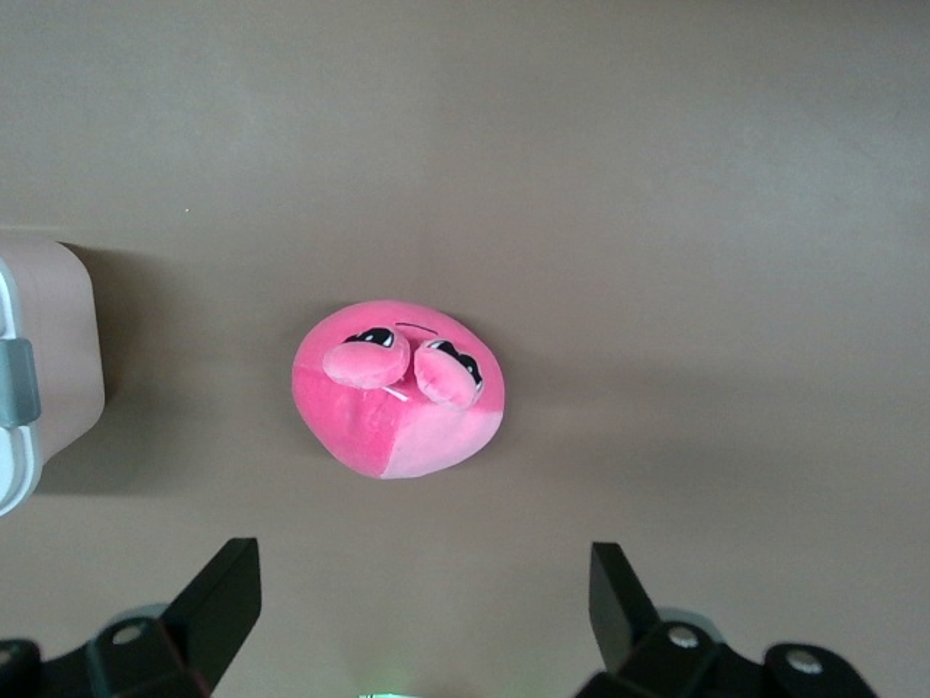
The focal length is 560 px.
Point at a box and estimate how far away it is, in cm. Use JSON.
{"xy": [37, 386], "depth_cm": 42.1}
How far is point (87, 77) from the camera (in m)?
0.50
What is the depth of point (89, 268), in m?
0.54
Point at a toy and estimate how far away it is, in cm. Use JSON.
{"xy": [400, 407], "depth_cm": 42.6}
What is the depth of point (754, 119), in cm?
52.1
